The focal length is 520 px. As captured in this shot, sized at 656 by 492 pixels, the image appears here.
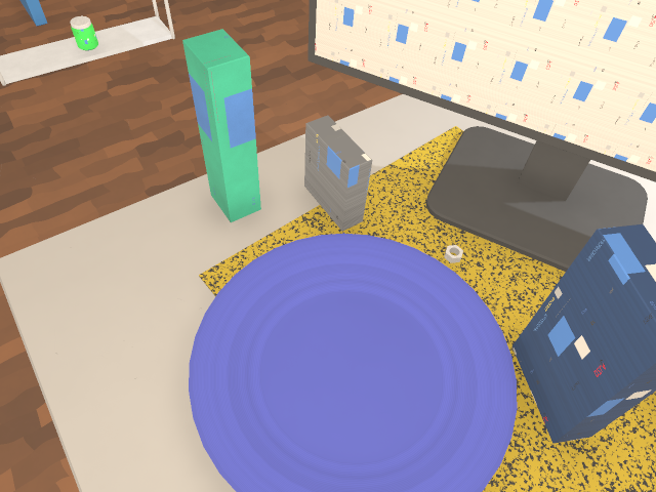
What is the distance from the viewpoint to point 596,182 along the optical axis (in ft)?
1.944

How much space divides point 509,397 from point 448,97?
303 mm

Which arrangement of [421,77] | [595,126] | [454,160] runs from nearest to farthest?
[595,126] < [421,77] < [454,160]

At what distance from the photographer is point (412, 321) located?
476mm

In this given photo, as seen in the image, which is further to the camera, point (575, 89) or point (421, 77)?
point (421, 77)

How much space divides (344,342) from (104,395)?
0.673 feet

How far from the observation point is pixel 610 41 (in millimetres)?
430

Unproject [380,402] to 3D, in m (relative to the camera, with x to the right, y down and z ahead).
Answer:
(0.044, 0.129, 0.427)

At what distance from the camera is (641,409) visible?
17.29 inches

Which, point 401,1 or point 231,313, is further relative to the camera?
point 401,1

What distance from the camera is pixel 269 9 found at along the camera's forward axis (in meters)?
2.196

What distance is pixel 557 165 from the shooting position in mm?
546

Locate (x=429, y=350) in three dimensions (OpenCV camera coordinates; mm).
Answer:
(90, 92, 459)

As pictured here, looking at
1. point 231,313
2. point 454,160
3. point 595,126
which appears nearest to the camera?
point 231,313

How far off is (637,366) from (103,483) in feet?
1.233

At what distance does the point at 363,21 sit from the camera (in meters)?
0.524

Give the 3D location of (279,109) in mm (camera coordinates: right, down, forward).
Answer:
(-169, -474, 1791)

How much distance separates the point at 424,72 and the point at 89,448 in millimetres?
458

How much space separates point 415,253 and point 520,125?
0.171 metres

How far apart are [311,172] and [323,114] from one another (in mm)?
1295

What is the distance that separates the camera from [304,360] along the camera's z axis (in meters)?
0.446

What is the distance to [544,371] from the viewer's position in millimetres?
418
